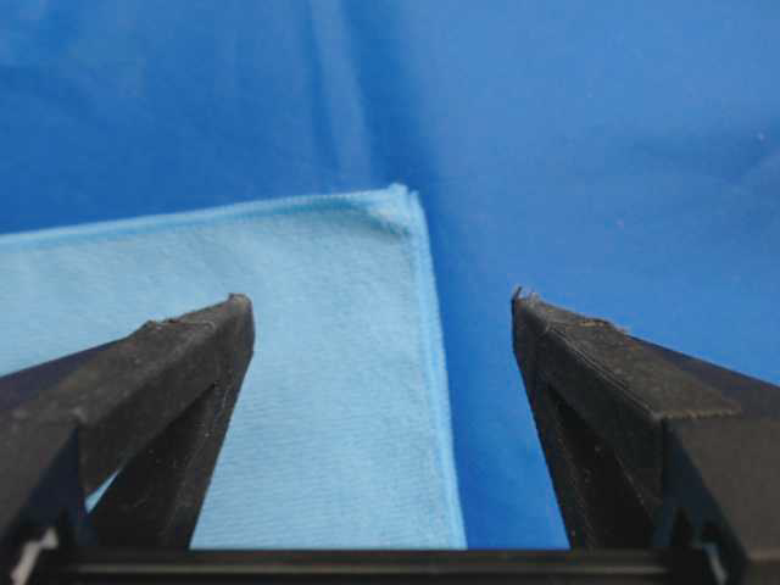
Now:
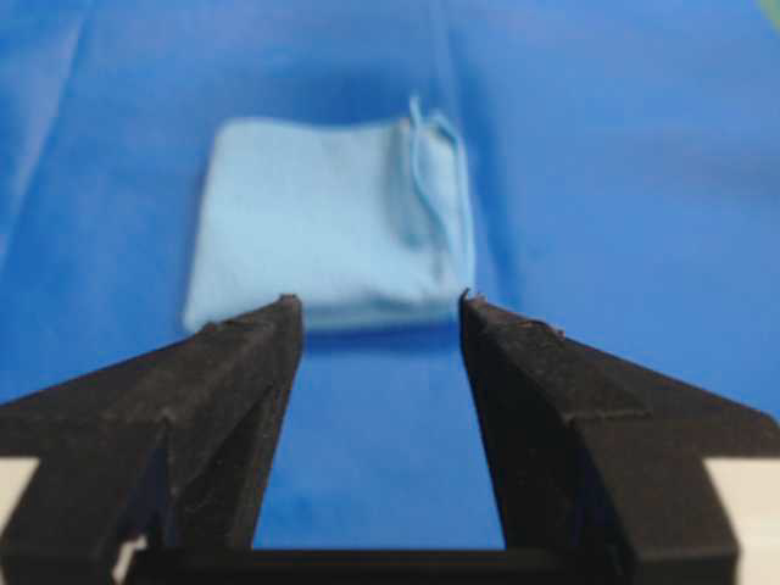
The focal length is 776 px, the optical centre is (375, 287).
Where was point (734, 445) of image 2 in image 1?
on the gripper
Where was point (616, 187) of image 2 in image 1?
[680, 276]
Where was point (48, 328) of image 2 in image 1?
out of view
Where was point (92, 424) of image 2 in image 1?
on the gripper
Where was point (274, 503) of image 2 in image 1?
out of view
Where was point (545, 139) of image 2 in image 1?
[537, 167]
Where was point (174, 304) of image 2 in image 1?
out of view
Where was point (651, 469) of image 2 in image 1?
on the gripper
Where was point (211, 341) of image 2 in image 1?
on the gripper
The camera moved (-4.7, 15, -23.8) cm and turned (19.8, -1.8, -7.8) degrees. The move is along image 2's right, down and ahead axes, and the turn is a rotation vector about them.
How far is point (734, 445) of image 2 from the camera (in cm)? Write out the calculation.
Same point in image 1: it moves with the camera, so can't triangulate
Depth ≈ 8.9 cm
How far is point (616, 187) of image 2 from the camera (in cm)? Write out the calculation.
Same point in image 1: (680, 276)
Lens distortion: small
Corrected for the turn = (680, 276) rotated by (-19.8, 1.8, 7.8) degrees = (710, 603)
Parallax in y = 603 - 187 = 416 px
Pixels from centre = 603 - 287 = 316 px
Depth = (focal length * move down - pixels from centre * move ahead) / parallax = (776 * 15 - 316 * (-23.8)) / 416 = (11640 - (-7520.8)) / 416 = 19160.8 / 416 = 46.1 cm
